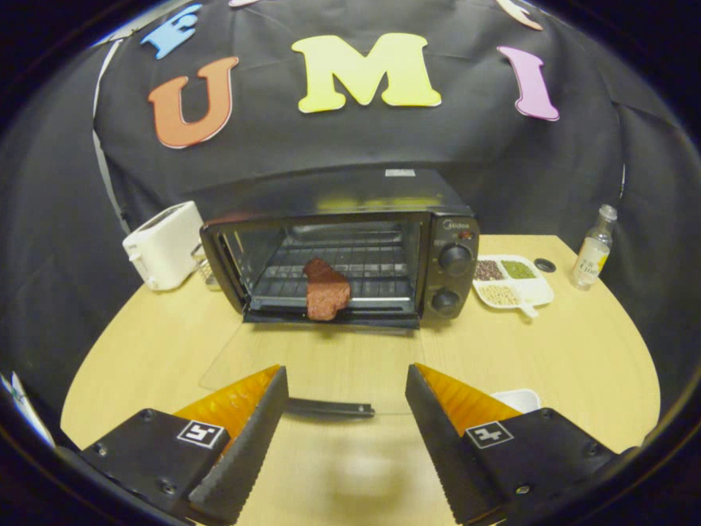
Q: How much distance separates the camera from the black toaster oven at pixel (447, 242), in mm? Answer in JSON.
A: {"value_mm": 256}
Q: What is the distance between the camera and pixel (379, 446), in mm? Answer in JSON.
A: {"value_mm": 195}
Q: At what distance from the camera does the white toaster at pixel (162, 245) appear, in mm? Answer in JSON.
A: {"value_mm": 442}
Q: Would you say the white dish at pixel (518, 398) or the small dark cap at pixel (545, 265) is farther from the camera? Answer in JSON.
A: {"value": "small dark cap"}
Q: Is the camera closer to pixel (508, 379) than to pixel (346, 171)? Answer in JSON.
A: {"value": true}
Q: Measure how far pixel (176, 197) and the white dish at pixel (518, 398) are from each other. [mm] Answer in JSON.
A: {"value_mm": 933}
